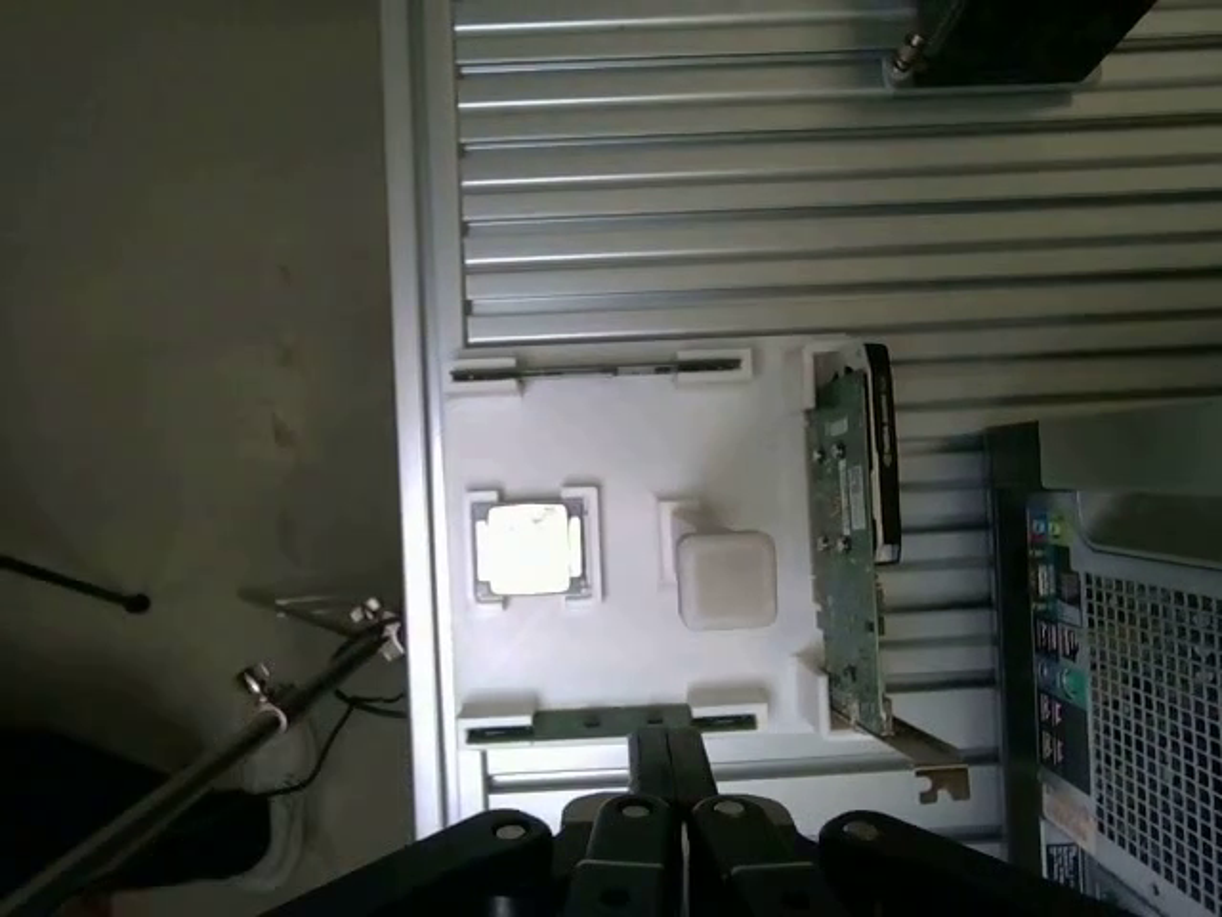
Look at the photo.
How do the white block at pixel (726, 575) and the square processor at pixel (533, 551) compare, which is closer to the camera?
The white block.

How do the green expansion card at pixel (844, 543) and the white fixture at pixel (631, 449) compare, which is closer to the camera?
The green expansion card.

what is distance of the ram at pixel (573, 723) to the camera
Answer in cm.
35.5 cm.

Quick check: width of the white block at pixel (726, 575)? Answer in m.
0.029 m.

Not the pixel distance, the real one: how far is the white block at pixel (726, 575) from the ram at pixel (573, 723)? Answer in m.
0.165 m.

